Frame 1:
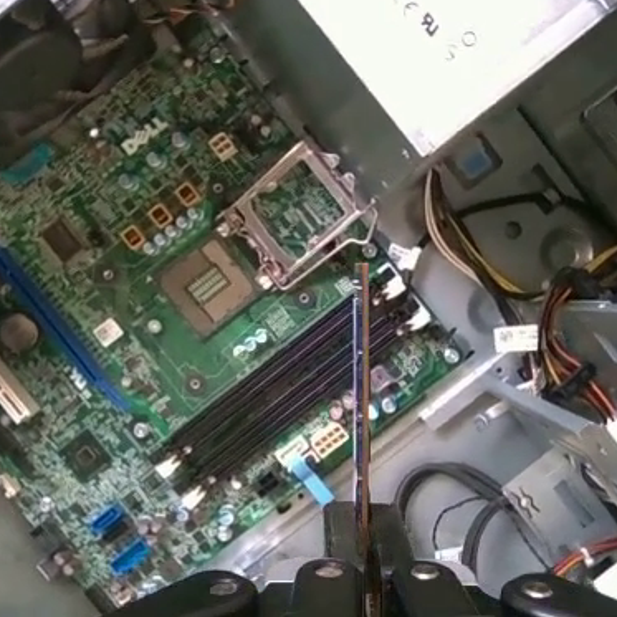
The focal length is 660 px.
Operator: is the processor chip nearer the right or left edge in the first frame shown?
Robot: left
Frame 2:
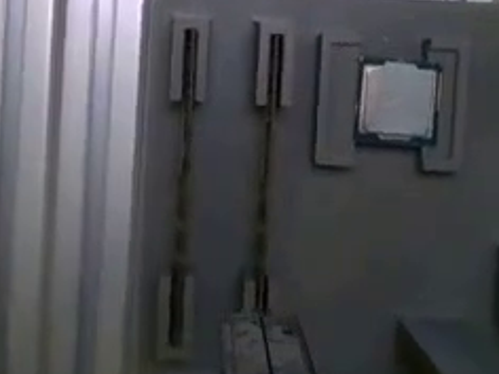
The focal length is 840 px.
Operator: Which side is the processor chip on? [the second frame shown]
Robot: right
